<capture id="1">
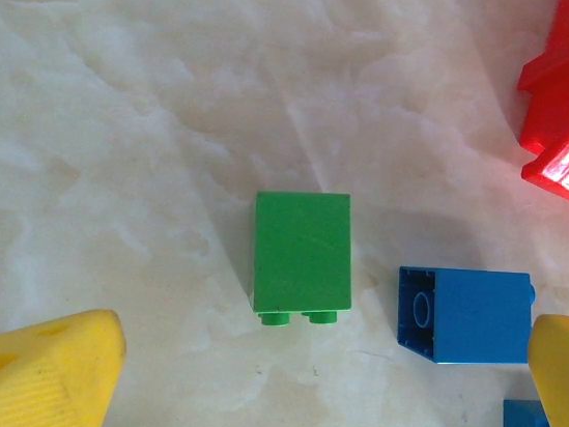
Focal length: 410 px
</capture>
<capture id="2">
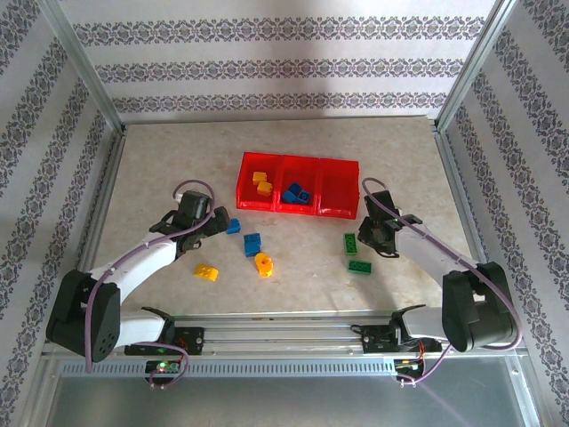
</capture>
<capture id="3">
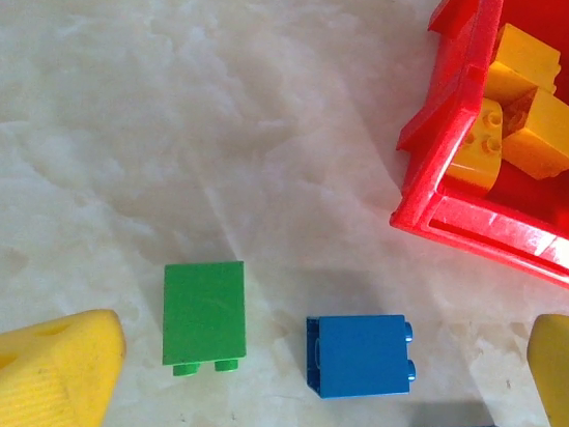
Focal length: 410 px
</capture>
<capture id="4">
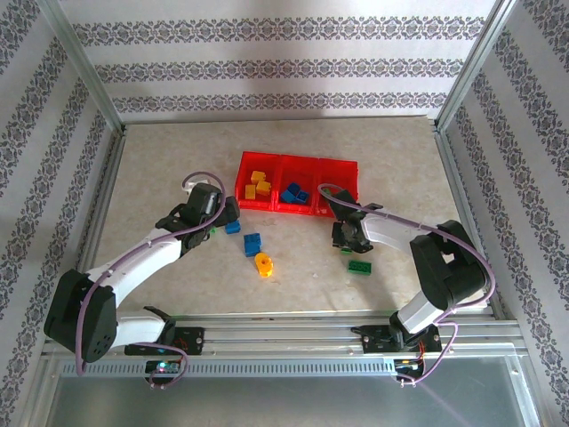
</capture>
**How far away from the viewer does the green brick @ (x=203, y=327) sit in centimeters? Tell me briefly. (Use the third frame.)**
Along the camera's viewing axis, the green brick @ (x=203, y=327) is 16.0 centimeters out.

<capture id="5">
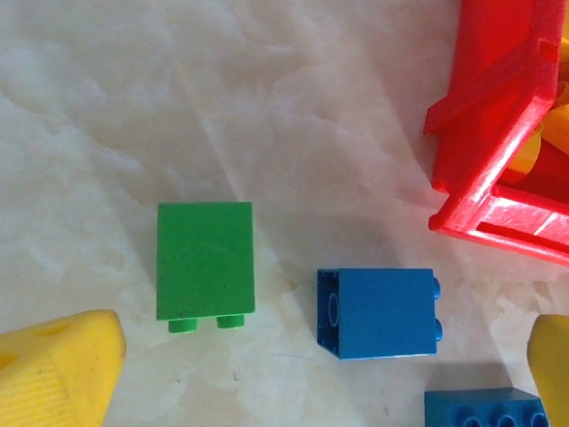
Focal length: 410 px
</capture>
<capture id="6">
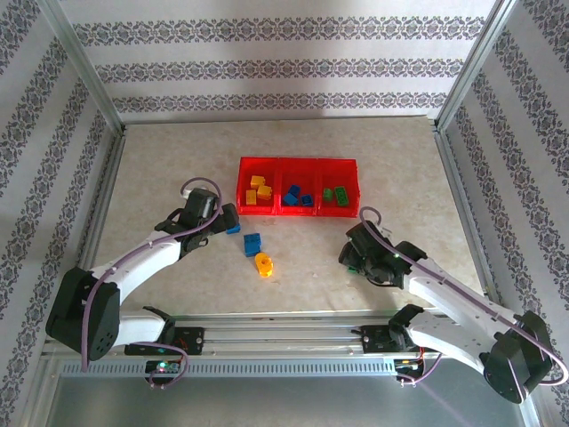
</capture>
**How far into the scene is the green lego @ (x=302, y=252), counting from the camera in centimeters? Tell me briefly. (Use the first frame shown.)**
Along the camera's viewing axis, the green lego @ (x=302, y=252) is 13.1 centimeters out.

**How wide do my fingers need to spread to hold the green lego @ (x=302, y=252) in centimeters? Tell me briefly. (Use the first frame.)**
In reality, the green lego @ (x=302, y=252) is 3.1 centimeters wide.

